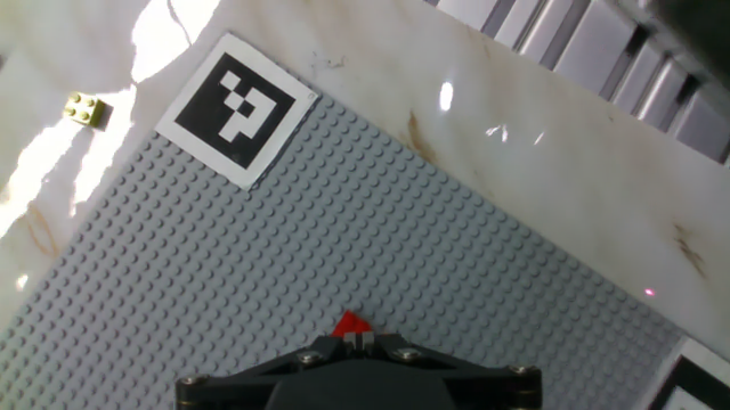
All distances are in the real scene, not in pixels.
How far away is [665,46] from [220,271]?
0.29m

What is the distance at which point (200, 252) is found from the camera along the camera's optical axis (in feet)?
0.96

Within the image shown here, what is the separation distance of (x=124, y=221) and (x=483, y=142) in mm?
210

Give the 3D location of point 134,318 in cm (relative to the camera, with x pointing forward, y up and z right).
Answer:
(28.8, -6.6, -13.1)

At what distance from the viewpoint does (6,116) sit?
0.30 meters

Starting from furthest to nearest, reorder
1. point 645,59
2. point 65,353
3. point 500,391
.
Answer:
point 645,59
point 65,353
point 500,391

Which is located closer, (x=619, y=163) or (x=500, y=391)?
(x=500, y=391)

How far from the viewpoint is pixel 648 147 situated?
30.3cm

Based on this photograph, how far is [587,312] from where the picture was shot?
0.29 meters

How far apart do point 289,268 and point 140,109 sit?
0.413ft

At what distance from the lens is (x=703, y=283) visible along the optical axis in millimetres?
295

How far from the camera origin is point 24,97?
0.983 feet

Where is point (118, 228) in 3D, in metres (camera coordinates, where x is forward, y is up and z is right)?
(0.292, -0.016, -0.141)

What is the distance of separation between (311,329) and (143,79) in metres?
0.17

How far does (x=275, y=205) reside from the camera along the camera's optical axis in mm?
295

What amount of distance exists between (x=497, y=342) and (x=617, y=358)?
0.219 ft

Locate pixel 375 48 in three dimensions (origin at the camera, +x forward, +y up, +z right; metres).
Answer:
(0.306, 0.090, 0.004)

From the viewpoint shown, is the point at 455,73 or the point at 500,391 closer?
the point at 500,391

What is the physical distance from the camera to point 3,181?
0.29 meters

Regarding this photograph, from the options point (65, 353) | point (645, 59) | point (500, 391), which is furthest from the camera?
point (645, 59)

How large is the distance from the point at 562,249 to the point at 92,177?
0.27 meters

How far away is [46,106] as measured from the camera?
0.983ft
